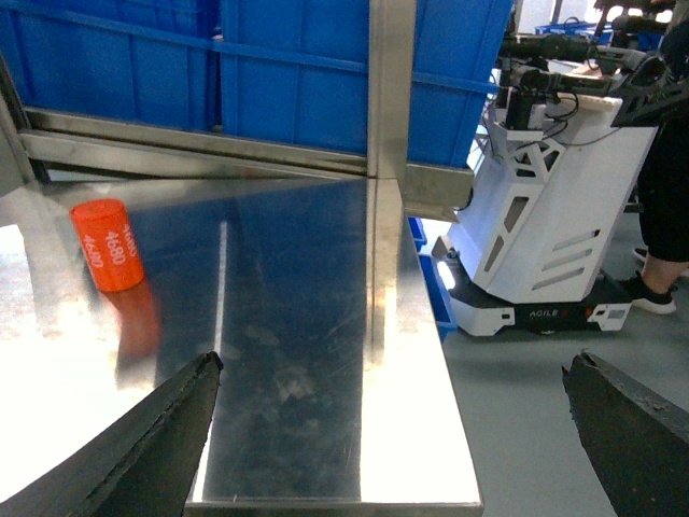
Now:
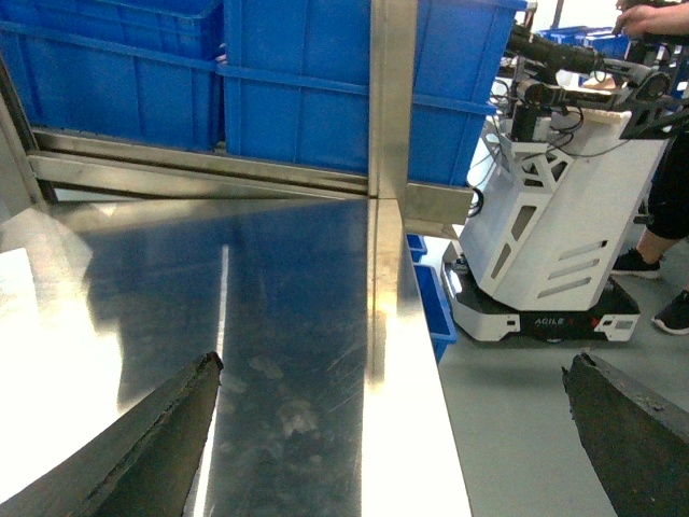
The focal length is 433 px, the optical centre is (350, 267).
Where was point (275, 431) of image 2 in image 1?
[270, 396]
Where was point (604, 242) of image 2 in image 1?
[597, 232]
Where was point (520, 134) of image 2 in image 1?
[515, 122]
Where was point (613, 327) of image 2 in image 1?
[605, 317]
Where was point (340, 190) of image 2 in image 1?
[339, 170]
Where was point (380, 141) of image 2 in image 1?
[378, 120]
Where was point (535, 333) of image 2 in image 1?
[529, 326]
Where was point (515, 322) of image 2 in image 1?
[509, 315]
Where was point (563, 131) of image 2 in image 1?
[558, 119]
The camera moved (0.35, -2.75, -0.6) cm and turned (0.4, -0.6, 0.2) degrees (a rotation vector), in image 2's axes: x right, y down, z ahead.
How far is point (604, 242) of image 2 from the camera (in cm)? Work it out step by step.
In image 1: (597, 232)
Lens distortion: small
With the camera's turn undone = (597, 232) rotated by (-0.4, 0.6, -0.2) degrees = (603, 234)
Shift in y = 234 − 242 = -8 px, too small to triangulate
Depth by eye ≈ 141.1 cm
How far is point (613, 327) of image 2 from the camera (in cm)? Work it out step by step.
In image 1: (605, 317)
Lens distortion: small
With the camera's turn undone = (605, 317) rotated by (-0.4, 0.6, -0.2) degrees = (612, 319)
Shift in y = 319 − 327 = -8 px, too small to triangulate
Depth by eye ≈ 154.6 cm
